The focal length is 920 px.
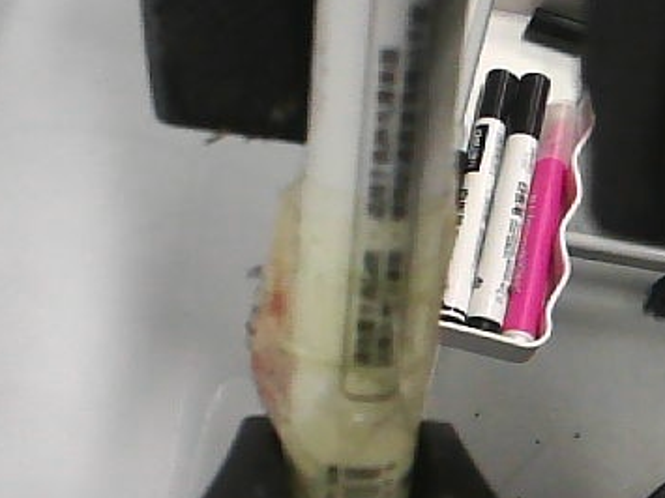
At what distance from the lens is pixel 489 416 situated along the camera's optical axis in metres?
1.072

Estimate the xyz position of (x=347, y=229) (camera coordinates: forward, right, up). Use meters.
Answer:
(0.088, 0.001, 0.002)

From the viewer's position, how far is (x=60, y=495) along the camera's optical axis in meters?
0.247

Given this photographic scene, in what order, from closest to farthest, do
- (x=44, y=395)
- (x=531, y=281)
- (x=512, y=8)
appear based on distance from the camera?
(x=44, y=395) < (x=531, y=281) < (x=512, y=8)

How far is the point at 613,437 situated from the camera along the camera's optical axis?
1.049 metres

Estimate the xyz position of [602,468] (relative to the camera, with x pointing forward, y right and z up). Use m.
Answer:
(1.036, 0.301, -0.245)

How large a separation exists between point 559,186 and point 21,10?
0.249m

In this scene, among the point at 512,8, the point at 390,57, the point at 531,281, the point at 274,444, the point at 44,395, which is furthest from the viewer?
the point at 512,8

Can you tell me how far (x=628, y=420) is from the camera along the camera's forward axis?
1055 millimetres

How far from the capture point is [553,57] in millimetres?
461

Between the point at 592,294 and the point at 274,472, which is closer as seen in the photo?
the point at 274,472

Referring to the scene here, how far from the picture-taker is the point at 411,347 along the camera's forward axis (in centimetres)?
9.3

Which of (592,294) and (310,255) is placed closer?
(310,255)

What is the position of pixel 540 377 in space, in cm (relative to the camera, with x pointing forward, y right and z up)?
(108.4, 24.4, -15.0)

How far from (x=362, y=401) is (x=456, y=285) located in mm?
317

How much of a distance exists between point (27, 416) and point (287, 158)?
0.101 metres

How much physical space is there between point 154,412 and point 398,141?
187 mm

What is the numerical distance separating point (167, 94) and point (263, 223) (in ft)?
0.574

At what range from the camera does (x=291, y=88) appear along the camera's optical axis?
3.64 inches

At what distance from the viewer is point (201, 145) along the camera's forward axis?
277 millimetres

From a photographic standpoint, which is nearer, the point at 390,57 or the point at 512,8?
the point at 390,57

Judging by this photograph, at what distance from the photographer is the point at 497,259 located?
1.345 ft
